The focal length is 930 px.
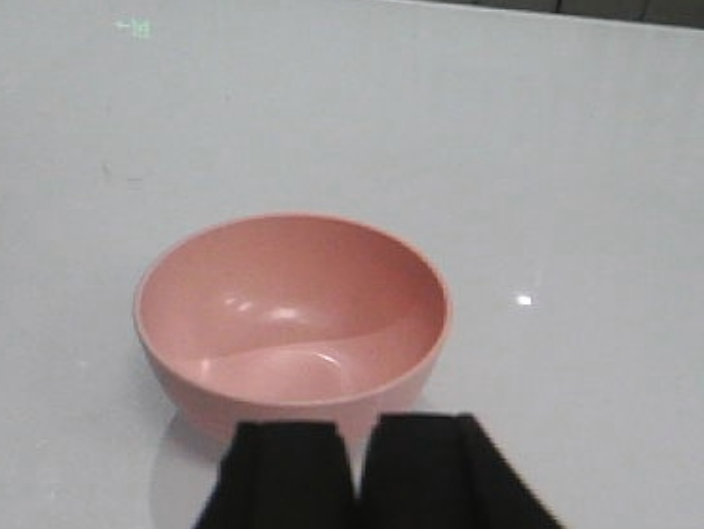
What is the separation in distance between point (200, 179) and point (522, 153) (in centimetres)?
22.1

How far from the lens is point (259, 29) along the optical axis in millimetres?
814

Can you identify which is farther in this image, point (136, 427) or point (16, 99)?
point (16, 99)

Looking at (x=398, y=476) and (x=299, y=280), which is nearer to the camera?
(x=398, y=476)

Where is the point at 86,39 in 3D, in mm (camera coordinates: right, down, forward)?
(-223, -190, 781)

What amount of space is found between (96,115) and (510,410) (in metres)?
0.385

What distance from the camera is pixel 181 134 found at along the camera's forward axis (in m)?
0.645

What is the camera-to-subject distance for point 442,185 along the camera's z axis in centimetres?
60.3

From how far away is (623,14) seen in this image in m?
1.246

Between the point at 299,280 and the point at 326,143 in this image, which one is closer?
the point at 299,280

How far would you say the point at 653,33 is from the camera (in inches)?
33.26

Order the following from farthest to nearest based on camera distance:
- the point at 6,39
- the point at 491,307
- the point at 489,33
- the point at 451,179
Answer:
1. the point at 489,33
2. the point at 6,39
3. the point at 451,179
4. the point at 491,307

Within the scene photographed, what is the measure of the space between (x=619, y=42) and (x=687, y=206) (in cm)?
27.7

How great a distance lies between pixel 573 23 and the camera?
0.861 metres

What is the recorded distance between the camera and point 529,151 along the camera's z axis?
64.8cm

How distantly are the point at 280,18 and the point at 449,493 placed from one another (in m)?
0.781

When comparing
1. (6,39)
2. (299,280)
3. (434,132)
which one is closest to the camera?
(299,280)

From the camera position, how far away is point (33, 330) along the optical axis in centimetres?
46.4

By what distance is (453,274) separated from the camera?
52.0 cm

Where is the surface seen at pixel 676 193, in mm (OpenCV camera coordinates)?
(209, -46, 610)

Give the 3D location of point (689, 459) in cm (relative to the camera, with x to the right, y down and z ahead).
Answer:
(14.6, 8.4, 41.5)

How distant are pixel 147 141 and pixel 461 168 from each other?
21.4 centimetres

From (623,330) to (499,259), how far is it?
0.268 feet
